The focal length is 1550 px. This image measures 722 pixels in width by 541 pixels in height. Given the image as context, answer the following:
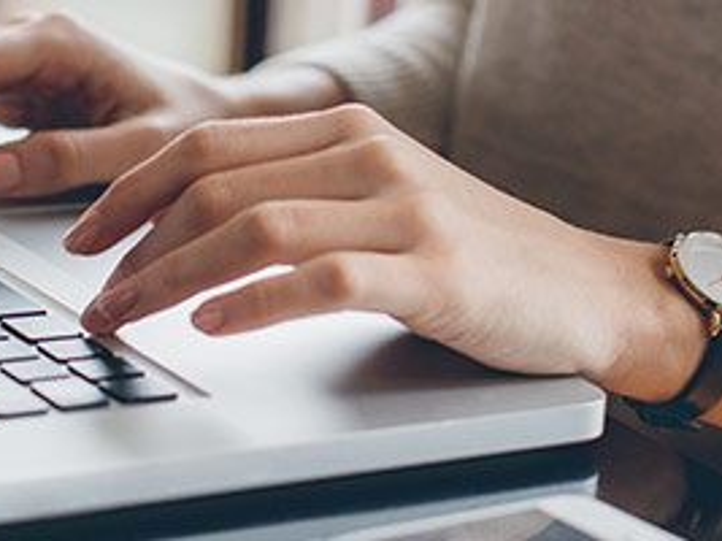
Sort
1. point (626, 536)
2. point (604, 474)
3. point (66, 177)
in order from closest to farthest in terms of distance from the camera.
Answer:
point (626, 536), point (604, 474), point (66, 177)

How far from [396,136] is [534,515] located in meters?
0.17

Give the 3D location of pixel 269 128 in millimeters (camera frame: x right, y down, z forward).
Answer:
(-31, -48, 522)

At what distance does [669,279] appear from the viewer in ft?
1.76

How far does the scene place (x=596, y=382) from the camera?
518 millimetres

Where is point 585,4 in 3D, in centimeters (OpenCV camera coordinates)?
(13, -16, 91)

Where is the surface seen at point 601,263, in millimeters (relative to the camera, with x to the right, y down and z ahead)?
(81, -2, 517)

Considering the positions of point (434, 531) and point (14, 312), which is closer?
point (434, 531)

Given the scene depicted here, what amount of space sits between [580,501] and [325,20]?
6.51 feet

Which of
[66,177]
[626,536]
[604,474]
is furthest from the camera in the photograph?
[66,177]

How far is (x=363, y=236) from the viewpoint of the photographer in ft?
1.54

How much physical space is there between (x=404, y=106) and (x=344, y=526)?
62 centimetres

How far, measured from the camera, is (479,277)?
456mm

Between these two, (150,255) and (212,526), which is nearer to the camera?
(212,526)

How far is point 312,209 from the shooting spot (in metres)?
0.47

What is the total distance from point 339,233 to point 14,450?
126 mm

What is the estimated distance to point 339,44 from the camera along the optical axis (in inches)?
40.2

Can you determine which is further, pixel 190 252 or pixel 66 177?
pixel 66 177

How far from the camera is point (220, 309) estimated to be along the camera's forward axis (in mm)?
445

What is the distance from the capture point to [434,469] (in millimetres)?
442

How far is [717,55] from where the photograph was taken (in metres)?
0.85

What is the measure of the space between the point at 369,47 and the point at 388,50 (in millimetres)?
13

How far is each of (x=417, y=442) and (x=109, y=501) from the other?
0.09 m
